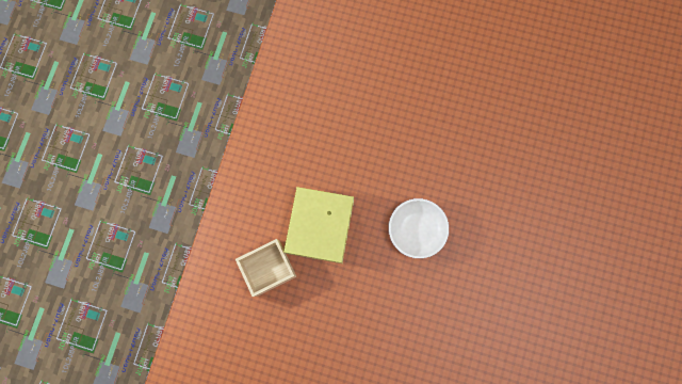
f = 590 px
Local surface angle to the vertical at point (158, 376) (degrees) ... 90
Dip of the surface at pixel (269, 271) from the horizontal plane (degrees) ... 0
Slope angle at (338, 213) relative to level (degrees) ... 0
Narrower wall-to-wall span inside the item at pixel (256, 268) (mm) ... 56
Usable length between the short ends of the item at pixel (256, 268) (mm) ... 63
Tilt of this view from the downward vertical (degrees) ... 10
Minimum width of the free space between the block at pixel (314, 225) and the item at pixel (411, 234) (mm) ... 62
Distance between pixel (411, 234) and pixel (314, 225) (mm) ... 158
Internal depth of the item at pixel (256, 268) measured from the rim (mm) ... 33
